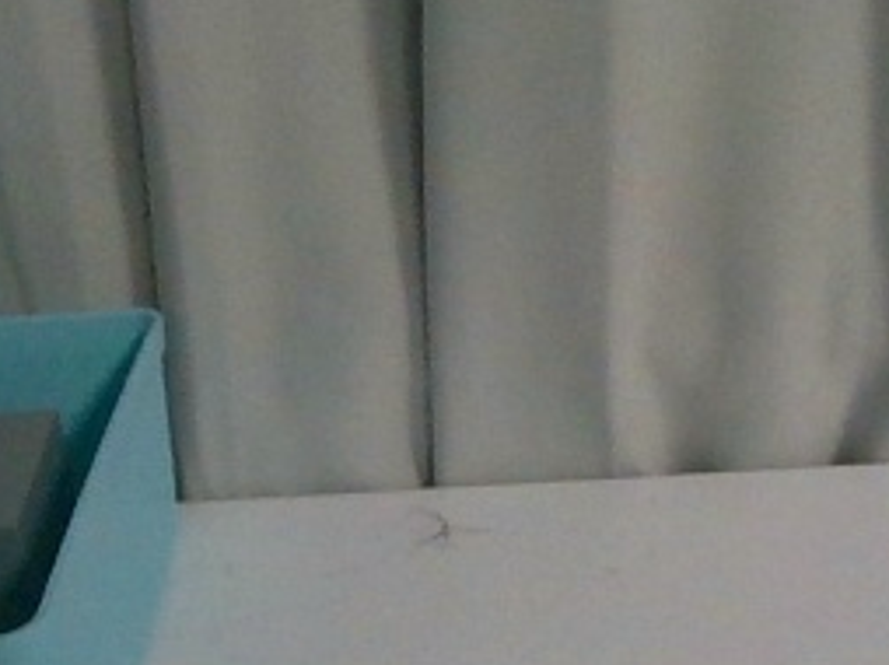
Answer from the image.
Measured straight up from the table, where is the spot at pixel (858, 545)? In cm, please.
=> 0.0
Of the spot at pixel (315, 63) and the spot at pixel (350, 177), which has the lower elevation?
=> spot at pixel (350, 177)
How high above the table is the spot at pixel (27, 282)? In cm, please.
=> 11.9
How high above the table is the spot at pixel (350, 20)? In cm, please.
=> 21.8
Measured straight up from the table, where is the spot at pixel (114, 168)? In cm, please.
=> 16.4
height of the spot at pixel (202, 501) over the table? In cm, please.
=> 0.0
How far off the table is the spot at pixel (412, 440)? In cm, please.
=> 2.3
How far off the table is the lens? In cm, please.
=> 34.1
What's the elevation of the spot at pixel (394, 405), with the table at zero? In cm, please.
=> 4.4
